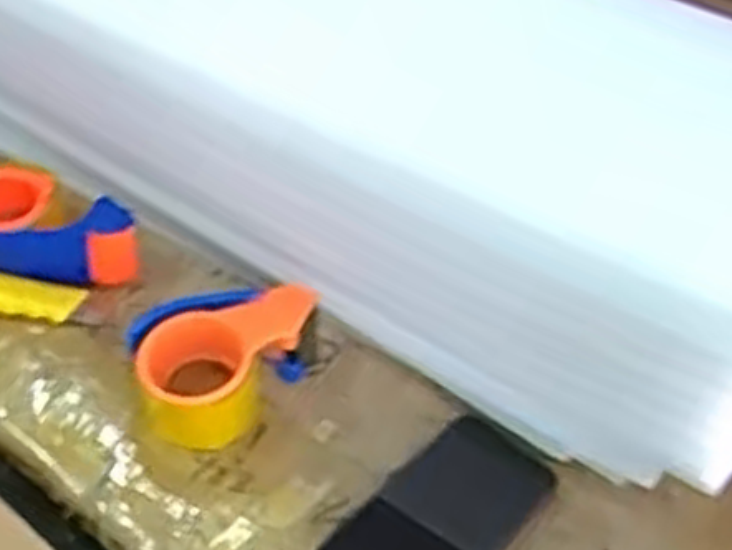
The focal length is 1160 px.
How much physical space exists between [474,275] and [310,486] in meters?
0.181

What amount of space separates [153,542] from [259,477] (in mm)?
84

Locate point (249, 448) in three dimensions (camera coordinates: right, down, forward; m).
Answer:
(-0.081, 0.119, 0.809)

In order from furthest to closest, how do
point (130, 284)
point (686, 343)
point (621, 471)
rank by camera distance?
point (130, 284)
point (621, 471)
point (686, 343)

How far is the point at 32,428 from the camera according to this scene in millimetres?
812

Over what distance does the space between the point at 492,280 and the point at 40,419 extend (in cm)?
33.4

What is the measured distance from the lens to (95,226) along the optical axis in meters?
0.859

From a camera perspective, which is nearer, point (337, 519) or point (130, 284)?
point (337, 519)

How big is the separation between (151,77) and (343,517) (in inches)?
13.18

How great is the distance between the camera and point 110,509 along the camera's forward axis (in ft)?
2.533

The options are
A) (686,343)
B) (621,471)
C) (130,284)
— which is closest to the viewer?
(686,343)

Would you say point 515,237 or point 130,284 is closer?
point 515,237

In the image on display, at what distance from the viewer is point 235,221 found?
85.0cm

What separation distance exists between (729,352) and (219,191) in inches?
14.09

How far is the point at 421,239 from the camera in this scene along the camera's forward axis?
747mm

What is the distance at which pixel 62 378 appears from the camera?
0.839 m

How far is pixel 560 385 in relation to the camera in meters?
0.762

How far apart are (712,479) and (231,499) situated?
297 millimetres

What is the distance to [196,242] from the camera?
2.977ft

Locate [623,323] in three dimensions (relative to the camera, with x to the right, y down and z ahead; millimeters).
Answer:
(145, 26, 704)

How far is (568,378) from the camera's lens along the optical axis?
75.5 centimetres

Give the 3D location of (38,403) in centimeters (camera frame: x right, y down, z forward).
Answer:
(-23.7, 9.5, 83.2)

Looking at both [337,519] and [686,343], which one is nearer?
[686,343]
